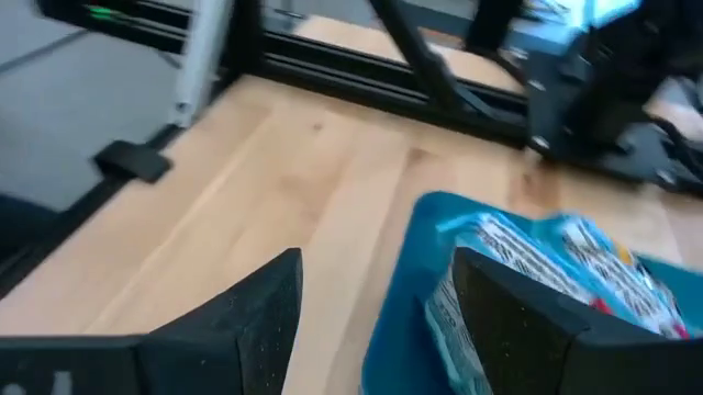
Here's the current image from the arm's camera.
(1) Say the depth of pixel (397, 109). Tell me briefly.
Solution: Maybe 36.6 centimetres.
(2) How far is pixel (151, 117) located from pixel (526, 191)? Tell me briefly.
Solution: They're about 35.7 centimetres apart.
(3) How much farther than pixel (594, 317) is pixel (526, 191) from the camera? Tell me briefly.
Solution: Pixel (526, 191) sits 24.7 centimetres further back.
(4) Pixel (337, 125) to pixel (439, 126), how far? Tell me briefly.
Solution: They're about 10.4 centimetres apart.
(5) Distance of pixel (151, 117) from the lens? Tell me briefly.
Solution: Looks like 34.3 centimetres.
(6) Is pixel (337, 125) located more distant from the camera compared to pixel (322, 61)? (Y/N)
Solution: N.
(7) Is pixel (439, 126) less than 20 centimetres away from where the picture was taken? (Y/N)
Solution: N.
